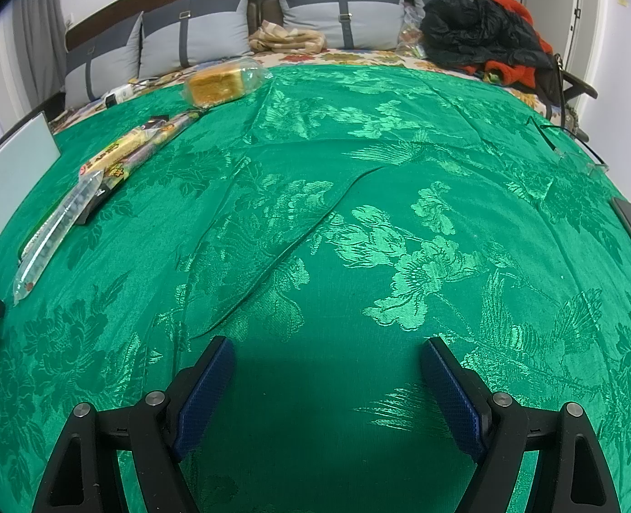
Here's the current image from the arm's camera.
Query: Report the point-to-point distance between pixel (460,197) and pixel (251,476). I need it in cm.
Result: 20.2
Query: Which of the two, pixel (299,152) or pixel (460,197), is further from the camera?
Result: pixel (299,152)
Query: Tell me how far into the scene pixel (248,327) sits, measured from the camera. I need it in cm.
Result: 12.3
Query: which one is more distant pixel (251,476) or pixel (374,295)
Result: pixel (374,295)
